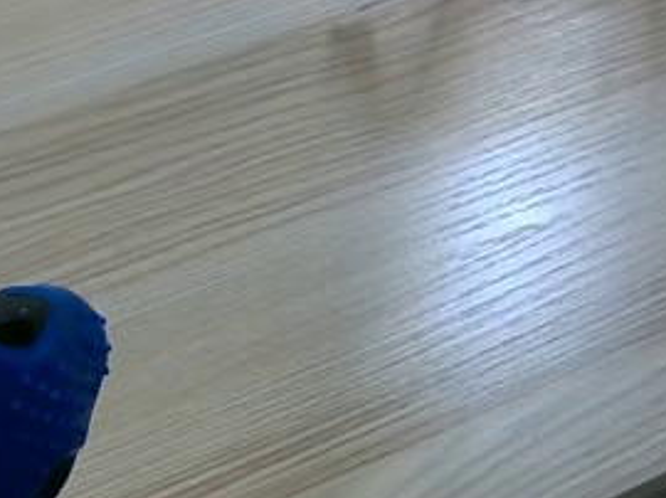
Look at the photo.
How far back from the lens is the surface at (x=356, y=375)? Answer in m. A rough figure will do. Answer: 0.28 m
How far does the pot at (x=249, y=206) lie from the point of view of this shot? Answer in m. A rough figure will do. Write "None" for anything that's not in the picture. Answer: None
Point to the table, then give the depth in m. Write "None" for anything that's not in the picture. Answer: (x=235, y=247), 0.31 m
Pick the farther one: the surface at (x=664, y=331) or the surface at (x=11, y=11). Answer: the surface at (x=11, y=11)
